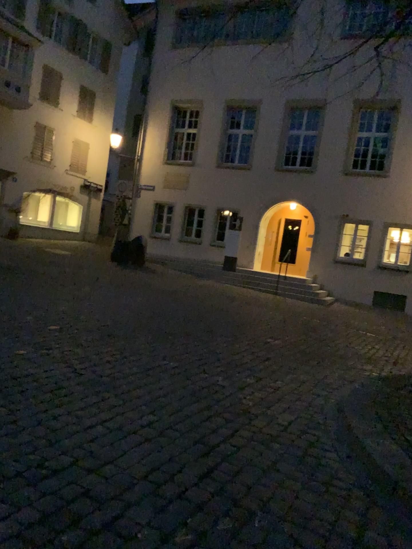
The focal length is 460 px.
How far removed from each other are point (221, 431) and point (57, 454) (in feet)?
3.88

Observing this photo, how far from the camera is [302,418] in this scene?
3.75m

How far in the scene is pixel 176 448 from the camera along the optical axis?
2.88 meters

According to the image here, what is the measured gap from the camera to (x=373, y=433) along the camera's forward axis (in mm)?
3443

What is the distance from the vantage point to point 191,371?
15.2ft

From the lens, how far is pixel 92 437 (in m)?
2.83

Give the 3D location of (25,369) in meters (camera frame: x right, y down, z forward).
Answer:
(-1.51, 0.84, 3.83)

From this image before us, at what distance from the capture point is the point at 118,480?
2.40 meters

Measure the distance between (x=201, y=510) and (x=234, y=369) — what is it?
2.73 meters

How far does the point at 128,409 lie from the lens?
3363mm

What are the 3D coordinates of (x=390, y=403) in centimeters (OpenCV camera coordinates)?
(165, 120, 406)

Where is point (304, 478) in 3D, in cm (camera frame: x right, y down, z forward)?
(60, 126, 274)

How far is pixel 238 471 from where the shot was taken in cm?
270

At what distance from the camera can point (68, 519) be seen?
203cm
